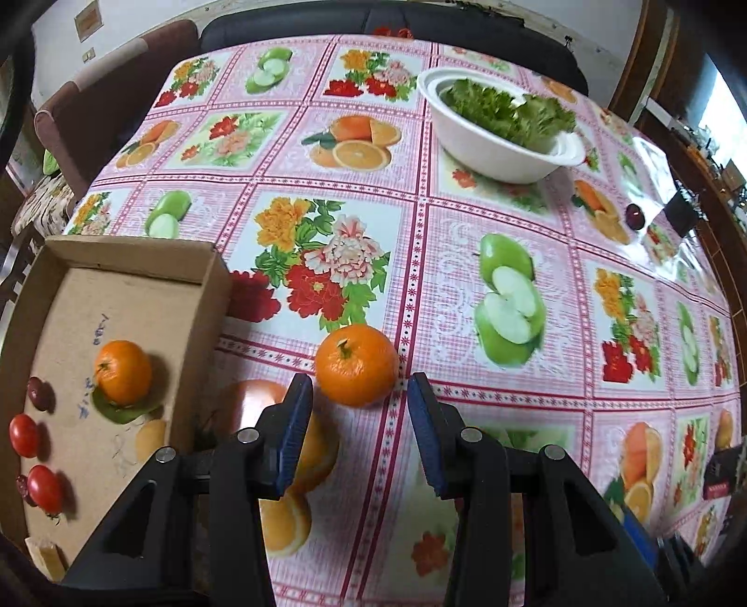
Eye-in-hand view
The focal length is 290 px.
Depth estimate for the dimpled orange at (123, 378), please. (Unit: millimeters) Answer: Approx. 99mm.
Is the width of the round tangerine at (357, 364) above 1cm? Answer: Yes.
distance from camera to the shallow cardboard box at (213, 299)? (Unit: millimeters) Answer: Approx. 125mm.
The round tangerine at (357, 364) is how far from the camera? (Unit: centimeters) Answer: Approx. 10.9cm.
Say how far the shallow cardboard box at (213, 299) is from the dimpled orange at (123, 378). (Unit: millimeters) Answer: Approx. 62mm.
